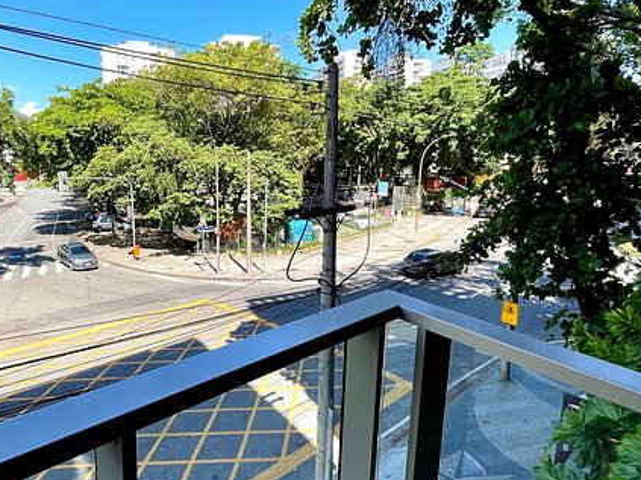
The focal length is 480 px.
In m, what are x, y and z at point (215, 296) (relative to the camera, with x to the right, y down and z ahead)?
(-2.52, 1.32, 11.02)

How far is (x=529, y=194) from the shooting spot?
452 cm

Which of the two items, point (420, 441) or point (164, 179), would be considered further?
point (164, 179)

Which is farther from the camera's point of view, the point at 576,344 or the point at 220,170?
the point at 220,170

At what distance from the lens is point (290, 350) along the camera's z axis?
2.70 feet

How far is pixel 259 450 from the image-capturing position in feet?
17.9

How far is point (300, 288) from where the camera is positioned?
473 inches

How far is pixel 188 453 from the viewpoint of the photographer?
5107 millimetres

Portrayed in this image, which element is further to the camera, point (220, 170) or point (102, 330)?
point (220, 170)

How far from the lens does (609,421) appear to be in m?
1.29

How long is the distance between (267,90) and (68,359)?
11887 mm

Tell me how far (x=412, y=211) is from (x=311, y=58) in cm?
1965

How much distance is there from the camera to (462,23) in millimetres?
4000

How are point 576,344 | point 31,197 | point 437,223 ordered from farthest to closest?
point 31,197, point 437,223, point 576,344

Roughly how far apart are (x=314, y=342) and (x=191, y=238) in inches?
629

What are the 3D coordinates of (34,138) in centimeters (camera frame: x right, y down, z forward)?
(-1392, -495, 2095)

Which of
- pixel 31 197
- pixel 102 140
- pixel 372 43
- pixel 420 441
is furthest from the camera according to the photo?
pixel 31 197

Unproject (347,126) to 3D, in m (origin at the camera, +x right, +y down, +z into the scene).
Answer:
(0.90, -4.71, 20.47)

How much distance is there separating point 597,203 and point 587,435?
342cm

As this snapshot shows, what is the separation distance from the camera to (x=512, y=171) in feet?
14.8

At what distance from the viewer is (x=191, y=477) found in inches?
186

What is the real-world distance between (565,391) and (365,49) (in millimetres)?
3712

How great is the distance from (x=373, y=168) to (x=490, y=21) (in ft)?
65.7
